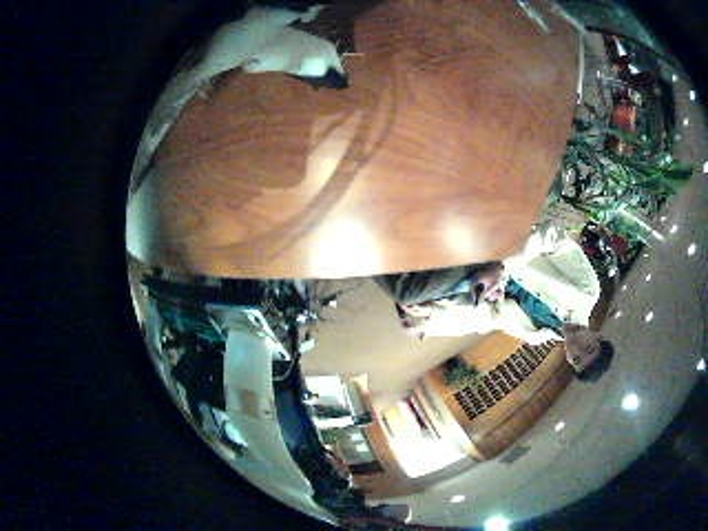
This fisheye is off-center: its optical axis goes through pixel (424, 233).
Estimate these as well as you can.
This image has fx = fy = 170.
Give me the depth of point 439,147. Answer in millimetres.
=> Maybe 138 millimetres.
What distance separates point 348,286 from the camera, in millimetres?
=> About 1118 millimetres.
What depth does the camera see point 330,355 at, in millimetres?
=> The depth is 1442 millimetres.
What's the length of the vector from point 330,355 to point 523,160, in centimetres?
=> About 226.6 centimetres.
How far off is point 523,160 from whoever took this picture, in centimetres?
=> 19.5 centimetres.
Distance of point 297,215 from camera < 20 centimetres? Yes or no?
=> Yes
